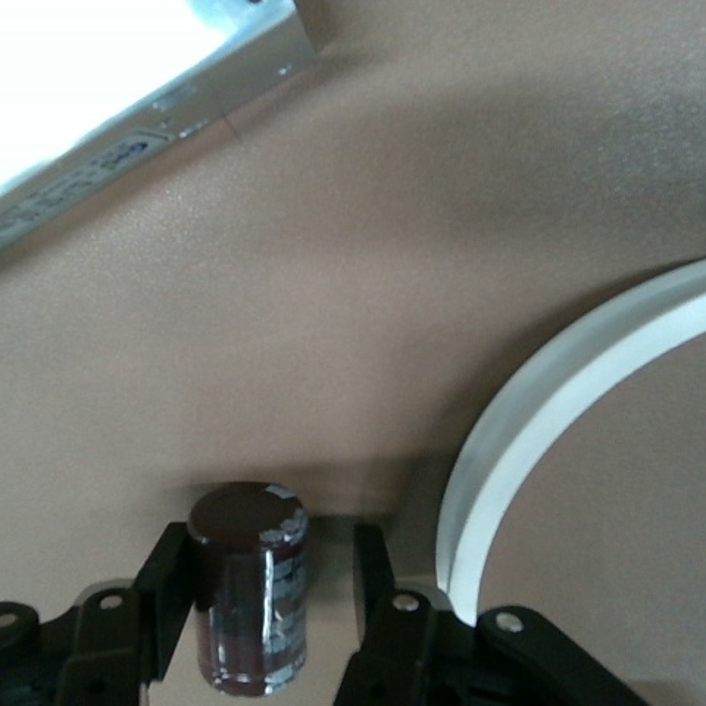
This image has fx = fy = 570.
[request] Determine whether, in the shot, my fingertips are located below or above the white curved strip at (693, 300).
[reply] below
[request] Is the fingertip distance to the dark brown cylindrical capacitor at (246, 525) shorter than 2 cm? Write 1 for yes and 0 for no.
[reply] 0
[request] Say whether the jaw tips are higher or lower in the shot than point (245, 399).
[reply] lower
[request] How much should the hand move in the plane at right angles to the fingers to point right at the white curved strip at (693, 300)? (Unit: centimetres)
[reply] 8.5 cm to the right / 7.8 cm up
